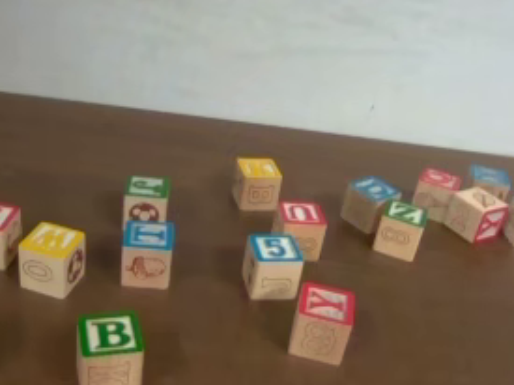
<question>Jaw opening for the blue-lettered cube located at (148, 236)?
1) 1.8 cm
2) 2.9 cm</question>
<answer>2</answer>
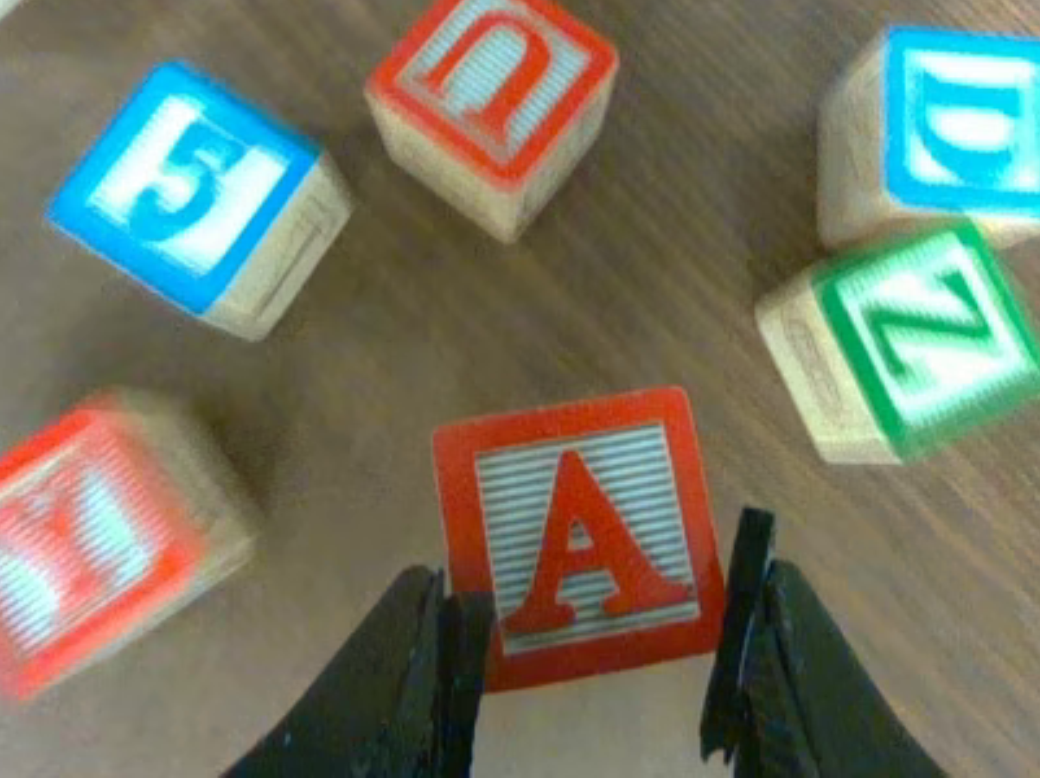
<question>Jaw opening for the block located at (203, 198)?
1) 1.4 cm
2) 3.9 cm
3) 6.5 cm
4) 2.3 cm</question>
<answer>2</answer>
